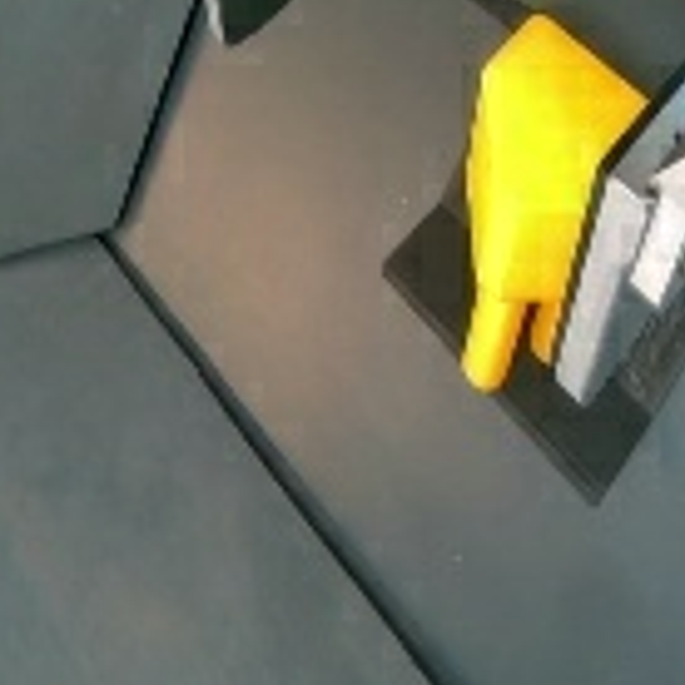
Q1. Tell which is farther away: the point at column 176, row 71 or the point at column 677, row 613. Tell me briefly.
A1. It's the point at column 176, row 71.

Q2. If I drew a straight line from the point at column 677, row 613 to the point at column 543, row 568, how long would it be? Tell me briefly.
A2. Best guess: 59 millimeters.

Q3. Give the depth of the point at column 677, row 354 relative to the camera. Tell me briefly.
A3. The camera is 313 millimeters from the point at column 677, row 354.

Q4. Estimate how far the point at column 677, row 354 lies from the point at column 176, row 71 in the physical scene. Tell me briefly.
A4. About 297 millimeters, straight-line.

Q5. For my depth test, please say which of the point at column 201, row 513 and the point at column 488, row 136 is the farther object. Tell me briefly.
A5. the point at column 201, row 513

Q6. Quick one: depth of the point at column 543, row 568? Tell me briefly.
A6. Depth: 360 millimeters.

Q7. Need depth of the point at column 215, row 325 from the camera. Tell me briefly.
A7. Looks like 450 millimeters.

